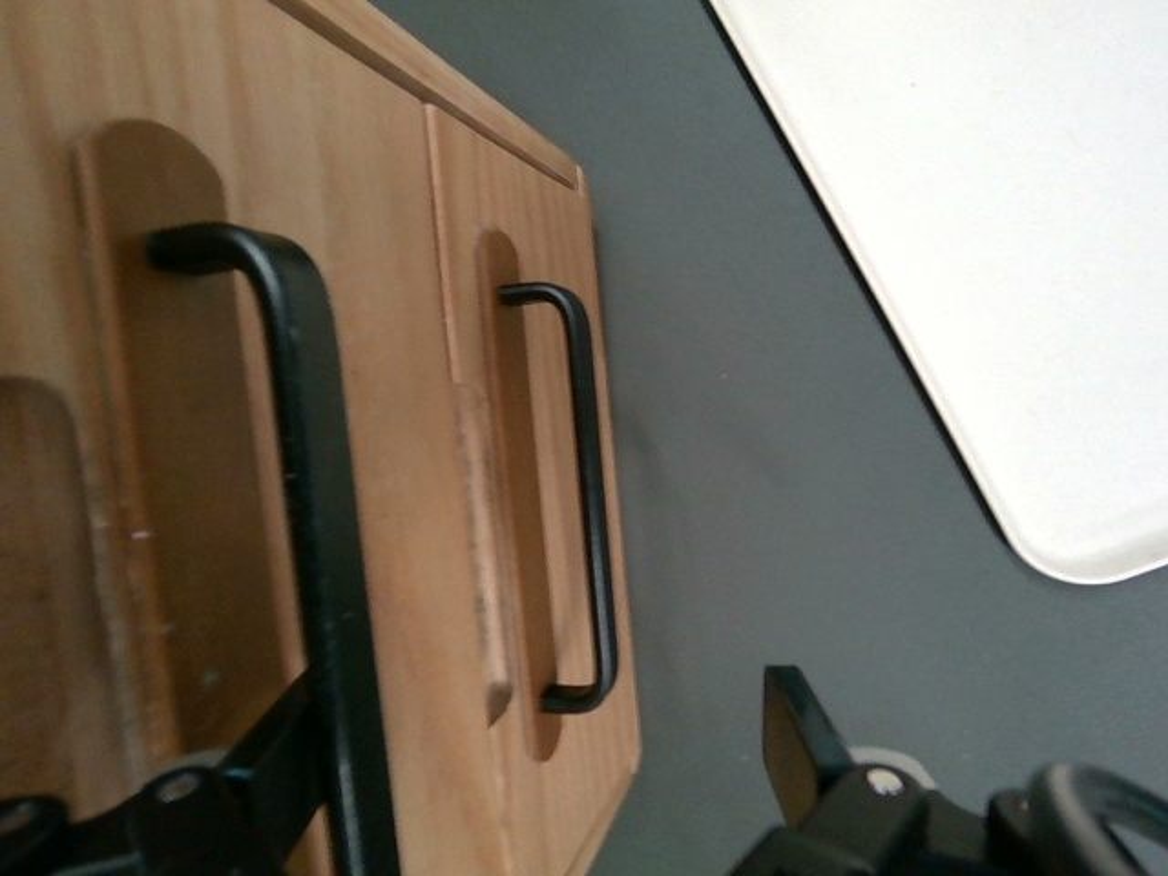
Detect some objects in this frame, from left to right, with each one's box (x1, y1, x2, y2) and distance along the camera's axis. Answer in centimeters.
- wooden cabinet: [0, 0, 639, 876], 12.3 cm
- white rectangular panel: [712, 0, 1168, 584], 32.9 cm

